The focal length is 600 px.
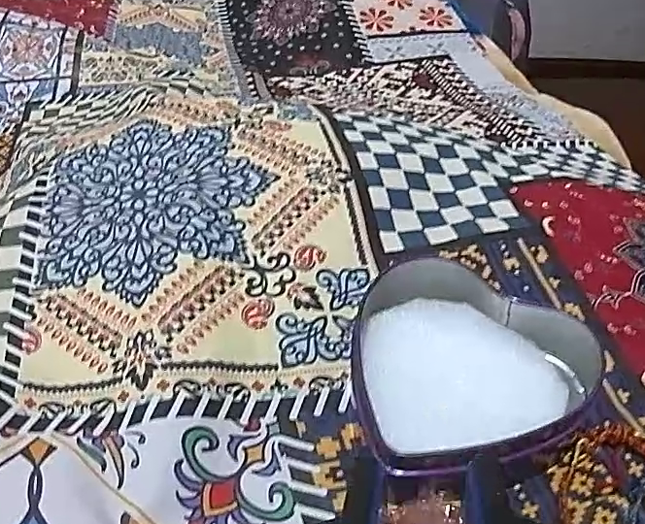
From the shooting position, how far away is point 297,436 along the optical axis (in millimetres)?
224

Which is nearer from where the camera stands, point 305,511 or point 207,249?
point 305,511

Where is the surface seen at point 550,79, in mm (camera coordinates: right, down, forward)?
(720, -618, 1796)

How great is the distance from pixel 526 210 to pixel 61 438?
26.5 centimetres

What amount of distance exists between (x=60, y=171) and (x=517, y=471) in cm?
27.7

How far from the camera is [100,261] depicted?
27.2 centimetres

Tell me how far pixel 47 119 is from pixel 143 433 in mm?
344

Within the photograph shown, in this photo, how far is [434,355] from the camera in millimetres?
231

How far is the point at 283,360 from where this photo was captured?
0.816 ft

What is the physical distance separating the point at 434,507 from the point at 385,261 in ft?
0.431

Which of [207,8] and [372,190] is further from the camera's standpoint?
[207,8]

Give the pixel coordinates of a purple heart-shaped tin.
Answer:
(473, 380)

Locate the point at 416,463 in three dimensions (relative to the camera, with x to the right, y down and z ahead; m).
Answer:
(0.030, 0.066, 0.186)

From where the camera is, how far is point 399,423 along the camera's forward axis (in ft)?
0.670

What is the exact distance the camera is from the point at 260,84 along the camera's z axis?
21.98 inches

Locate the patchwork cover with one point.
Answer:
(157, 245)

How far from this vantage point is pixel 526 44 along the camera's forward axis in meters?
1.328

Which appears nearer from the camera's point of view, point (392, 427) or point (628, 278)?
point (392, 427)

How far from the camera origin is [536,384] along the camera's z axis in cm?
21.3
